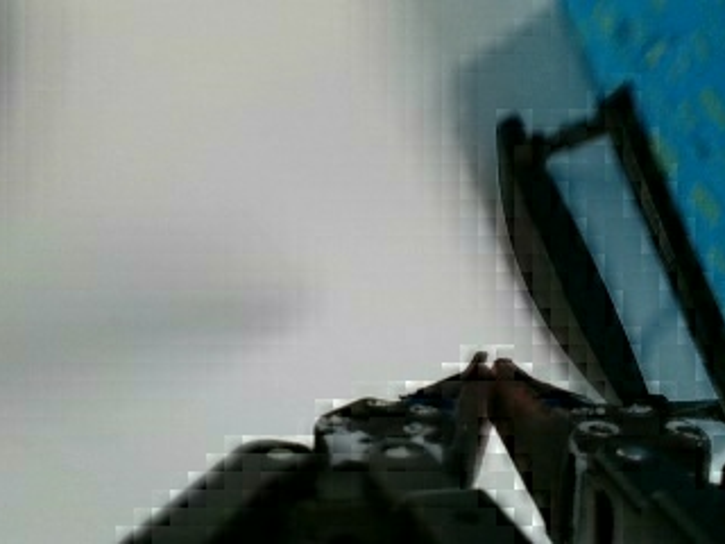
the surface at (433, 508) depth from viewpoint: 86 millimeters
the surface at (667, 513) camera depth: 95 millimeters
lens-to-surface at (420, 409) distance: 137 millimeters
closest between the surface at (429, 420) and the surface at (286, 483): the surface at (286, 483)
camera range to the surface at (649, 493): 102 millimeters
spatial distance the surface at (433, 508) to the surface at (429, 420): 45 millimeters
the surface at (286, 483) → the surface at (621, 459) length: 53 millimeters
